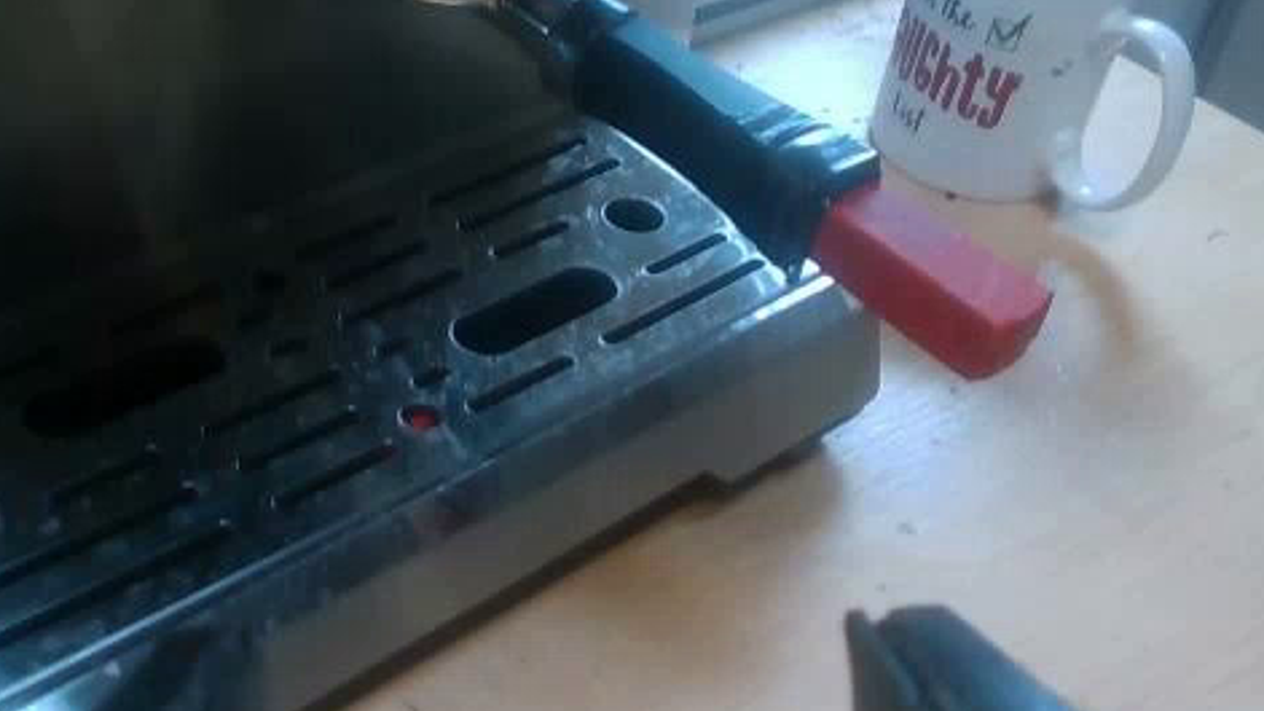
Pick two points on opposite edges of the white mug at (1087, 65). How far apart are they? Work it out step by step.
Physical size ≈ 10.8 cm
Opposite edges: (902, 11), (1193, 96)
Size in the image = √((1193 - 902)² + (96 - 11)²) = 303 px
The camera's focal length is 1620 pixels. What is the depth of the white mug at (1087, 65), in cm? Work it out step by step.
Distance = focal length × physical size / size in the image = 1620 × 10.8 / 303 = 57.7 cm
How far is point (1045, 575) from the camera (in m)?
0.485
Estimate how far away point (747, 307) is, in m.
0.471
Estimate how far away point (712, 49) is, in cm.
70.4
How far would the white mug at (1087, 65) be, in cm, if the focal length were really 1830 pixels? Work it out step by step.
Distance = focal length × physical size / size in the image = 1830 × 10.8 / 303 = 65.2 cm
